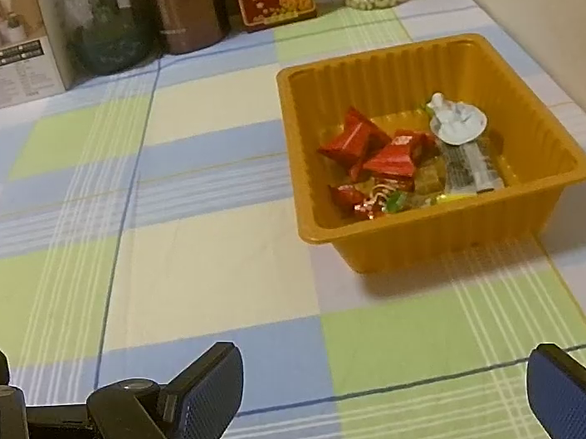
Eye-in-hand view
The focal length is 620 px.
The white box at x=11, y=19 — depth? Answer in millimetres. 722 millimetres
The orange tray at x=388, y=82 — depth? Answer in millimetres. 623 millimetres
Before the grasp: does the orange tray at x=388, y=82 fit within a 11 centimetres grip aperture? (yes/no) no
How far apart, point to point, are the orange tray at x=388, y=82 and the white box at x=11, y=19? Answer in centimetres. 54.6 centimetres
